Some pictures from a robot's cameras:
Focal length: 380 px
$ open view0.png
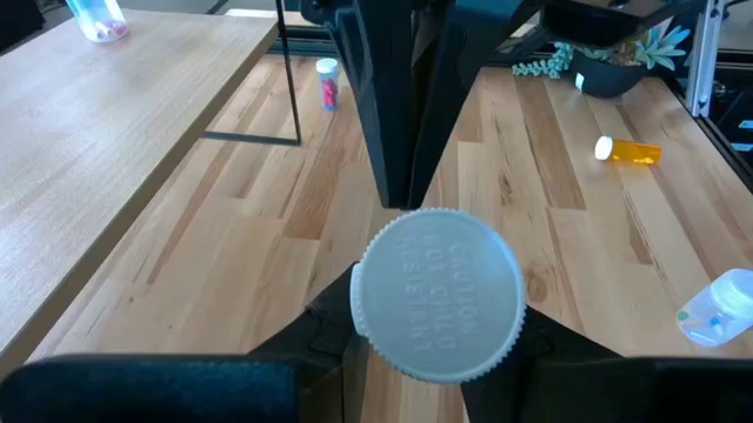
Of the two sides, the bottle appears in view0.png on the right.
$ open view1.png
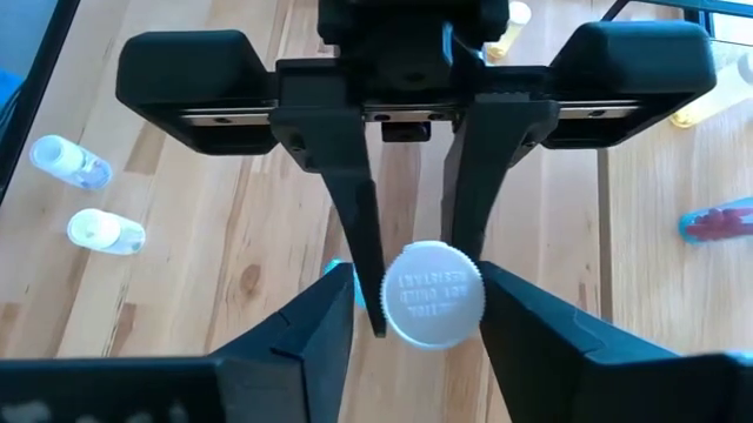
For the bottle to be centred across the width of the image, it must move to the right.
